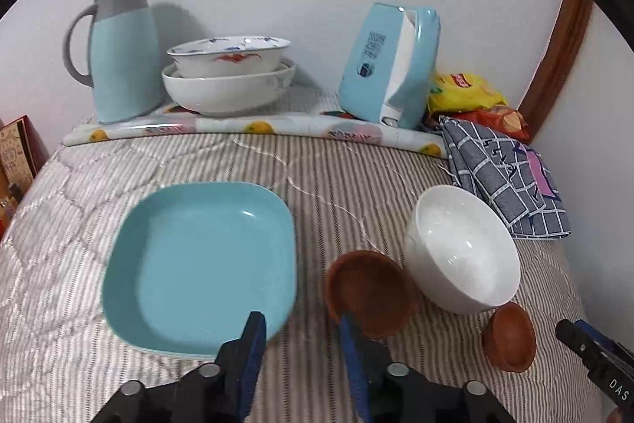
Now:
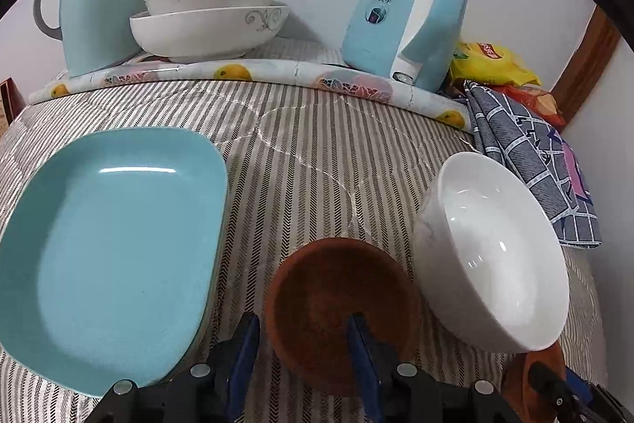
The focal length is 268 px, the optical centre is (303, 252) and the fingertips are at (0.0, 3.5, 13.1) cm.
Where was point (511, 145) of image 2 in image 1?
[477, 167]
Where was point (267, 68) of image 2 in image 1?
[286, 124]
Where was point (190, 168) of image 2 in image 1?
[257, 212]
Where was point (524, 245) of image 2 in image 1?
[487, 242]
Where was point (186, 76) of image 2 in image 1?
[220, 130]
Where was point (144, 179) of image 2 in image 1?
[219, 220]
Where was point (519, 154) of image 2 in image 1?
[483, 174]
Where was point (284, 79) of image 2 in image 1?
[300, 132]
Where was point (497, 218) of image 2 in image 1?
[467, 226]
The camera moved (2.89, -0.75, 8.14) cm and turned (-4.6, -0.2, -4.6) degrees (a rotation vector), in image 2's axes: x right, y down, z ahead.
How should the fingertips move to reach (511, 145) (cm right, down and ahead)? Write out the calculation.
Same point in image 1: (477, 167)
Lens distortion: too large to triangulate
Estimated depth ≈ 19.3 cm
Right of the camera ≈ 21.2 cm
Down from the camera ≈ -10.8 cm
From the fingertips = (right, down, depth) - fingertips = (21.2, -10.8, 19.3) - (0.0, 3.5, 13.1) = (21.2, -14.3, 6.2) cm
Between the fingers? no
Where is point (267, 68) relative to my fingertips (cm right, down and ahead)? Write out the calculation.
Same point in image 1: (286, 124)
Lens distortion: too large to triangulate
Estimated depth ≈ 21.7 cm
Right of the camera ≈ -3.5 cm
Down from the camera ≈ -18.1 cm
From the fingertips = (right, down, depth) - fingertips = (-3.5, -18.1, 21.7) - (0.0, 3.5, 13.1) = (-3.5, -21.6, 8.6) cm
Between the fingers? no
